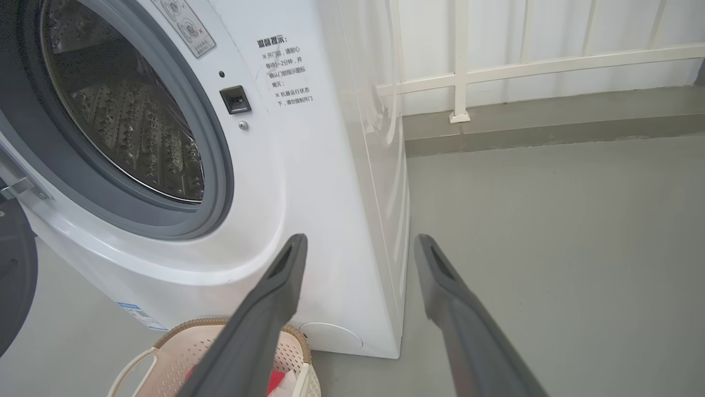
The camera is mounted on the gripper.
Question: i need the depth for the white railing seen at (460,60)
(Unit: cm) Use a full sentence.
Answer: The camera is separated from the white railing seen at (460,60) by 102.5 centimeters.

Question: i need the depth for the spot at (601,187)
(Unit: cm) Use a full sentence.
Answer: The camera is separated from the spot at (601,187) by 75.0 centimeters.

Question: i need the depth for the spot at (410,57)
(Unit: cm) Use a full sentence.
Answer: The camera is separated from the spot at (410,57) by 109.8 centimeters.

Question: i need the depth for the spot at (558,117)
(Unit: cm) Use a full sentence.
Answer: The camera is separated from the spot at (558,117) by 95.6 centimeters.

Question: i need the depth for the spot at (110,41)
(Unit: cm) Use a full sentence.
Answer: The camera is separated from the spot at (110,41) by 53.5 centimeters.

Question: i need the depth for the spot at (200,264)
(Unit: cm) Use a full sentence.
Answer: The camera is separated from the spot at (200,264) by 44.0 centimeters.

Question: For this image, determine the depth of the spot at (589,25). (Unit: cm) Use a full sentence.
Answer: The spot at (589,25) lies at roughly 85.4 centimeters from the camera.

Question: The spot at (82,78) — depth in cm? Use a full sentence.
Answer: Judging by eye, the spot at (82,78) is 49.0 centimeters from the camera.

